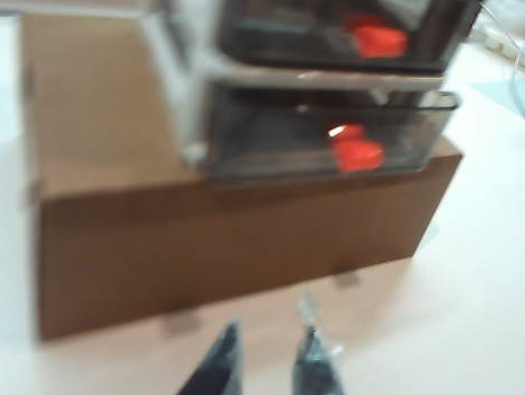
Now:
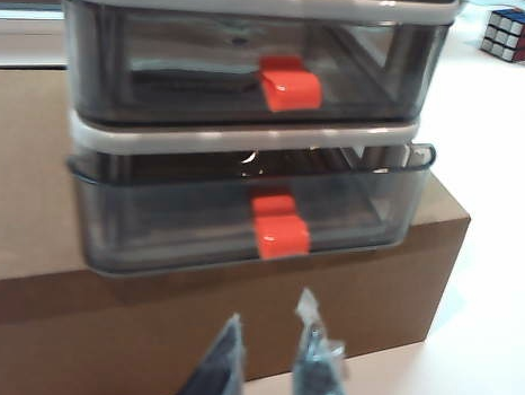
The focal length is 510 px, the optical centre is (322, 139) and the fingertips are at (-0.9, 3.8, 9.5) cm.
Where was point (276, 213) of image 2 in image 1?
[351, 138]
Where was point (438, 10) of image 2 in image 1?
out of view
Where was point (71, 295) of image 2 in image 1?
[181, 204]
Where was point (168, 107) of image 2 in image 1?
[283, 51]
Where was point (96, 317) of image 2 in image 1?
[197, 223]
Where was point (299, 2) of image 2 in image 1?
out of view
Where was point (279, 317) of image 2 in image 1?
[320, 230]
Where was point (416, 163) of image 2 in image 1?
[442, 106]
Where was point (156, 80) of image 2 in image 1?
[268, 29]
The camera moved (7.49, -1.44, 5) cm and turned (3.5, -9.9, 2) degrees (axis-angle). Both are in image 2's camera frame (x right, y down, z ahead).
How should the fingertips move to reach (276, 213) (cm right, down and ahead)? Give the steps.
Match in image 1: (351, 138)
Lens distortion: small
With the camera's turn undone = (351, 138) rotated by (-3.5, 9.9, -2) degrees = (442, 167)
Disparity in x = 442 - 276 = 166 px
Pixels from centre = 442 - 322 = 120 px
Depth = (focal length * move right - pixels from centre * move ahead) / disparity = (510 * 7.49 - 120 * 5) / 166 = (3819.9 - 600) / 166 = 3219.9 / 166 = 19.4 cm
Right of the camera = (x - centre x) * depth / focal length = (276 - 322) * 19.4 / 510 = -1.7 cm
Down from the camera = (y - centre y) * depth / focal length = (213 - 139) * 19.4 / 510 = 2.8 cm
Offset = (right, down, depth) - fingertips = (-1.7, 2.8, 19.4) - (-0.9, 3.8, 9.5) = (-0.8, -1.0, 9.9) cm
If I closed now, would that point be between the fingertips? no
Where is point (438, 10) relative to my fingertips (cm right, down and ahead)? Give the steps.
Match in image 1: out of view, so can't triangulate
Depth: about 19.5 cm
Right of the camera = (x - centre x) * depth / focal length = (438 - 322) * 19.5 / 510 = 4.4 cm
Down from the camera = (y - centre y) * depth / focal length = (10 - 139) * 19.5 / 510 = -4.9 cm
Offset = (right, down, depth) - fingertips = (4.4, -4.9, 19.5) - (-0.9, 3.8, 9.5) = (5.3, -8.7, 10.0) cm
If I closed now, would that point be between the fingertips? no
